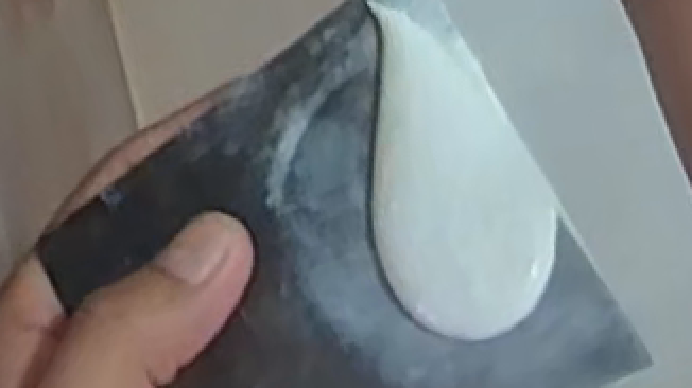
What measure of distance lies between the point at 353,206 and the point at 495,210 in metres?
0.031

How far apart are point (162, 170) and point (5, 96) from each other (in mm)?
142

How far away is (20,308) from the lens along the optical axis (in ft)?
0.863

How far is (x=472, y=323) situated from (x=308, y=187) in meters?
0.045

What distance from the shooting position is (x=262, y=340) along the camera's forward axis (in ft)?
0.815

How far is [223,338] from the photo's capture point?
0.817 ft

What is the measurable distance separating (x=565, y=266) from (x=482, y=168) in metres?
0.025

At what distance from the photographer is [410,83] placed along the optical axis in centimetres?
24.8

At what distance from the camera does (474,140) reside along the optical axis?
24.0cm

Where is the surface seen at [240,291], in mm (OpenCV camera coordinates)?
(-20, 19, 247)

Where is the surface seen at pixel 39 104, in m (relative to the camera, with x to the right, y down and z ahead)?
(-0.099, -0.029, 0.425)

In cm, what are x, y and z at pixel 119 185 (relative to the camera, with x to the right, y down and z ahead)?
(-4.6, -0.1, 26.6)

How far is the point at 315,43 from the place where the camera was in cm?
26.1

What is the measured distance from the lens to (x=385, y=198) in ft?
0.802

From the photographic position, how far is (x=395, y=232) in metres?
0.241

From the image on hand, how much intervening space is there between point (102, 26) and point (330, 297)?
30.3 centimetres

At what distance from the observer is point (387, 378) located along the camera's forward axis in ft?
0.779

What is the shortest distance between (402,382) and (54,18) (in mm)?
261
